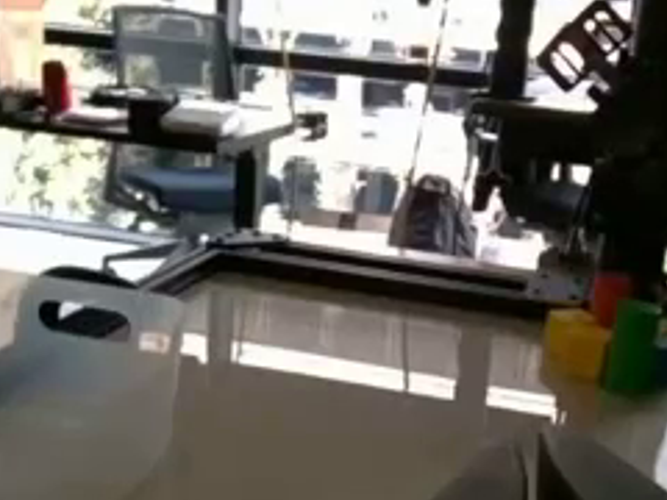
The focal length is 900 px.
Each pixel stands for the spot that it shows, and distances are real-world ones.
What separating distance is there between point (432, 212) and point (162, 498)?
2979mm

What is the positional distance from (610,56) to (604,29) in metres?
0.02

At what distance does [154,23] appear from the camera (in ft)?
11.90

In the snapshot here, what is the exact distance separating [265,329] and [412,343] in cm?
11.3

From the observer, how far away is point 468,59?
3.45m

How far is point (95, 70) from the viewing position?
3.80 m

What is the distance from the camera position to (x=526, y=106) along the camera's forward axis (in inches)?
42.27

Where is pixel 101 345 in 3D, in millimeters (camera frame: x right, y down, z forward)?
(-125, 53, 502)

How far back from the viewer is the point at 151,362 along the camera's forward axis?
483 millimetres

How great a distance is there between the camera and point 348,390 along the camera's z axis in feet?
1.94

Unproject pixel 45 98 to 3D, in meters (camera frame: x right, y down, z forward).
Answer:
(-0.698, -0.366, 2.326)

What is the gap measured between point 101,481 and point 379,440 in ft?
0.54

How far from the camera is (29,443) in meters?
0.49

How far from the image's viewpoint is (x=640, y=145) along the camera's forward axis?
1.772 ft

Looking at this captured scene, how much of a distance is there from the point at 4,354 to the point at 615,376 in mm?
393

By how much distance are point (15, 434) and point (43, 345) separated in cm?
5.2

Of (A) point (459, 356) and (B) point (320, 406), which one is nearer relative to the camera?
(B) point (320, 406)

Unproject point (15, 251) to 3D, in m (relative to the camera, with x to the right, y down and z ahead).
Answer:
(-1.193, 0.015, 3.553)

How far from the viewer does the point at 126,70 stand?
365.7cm
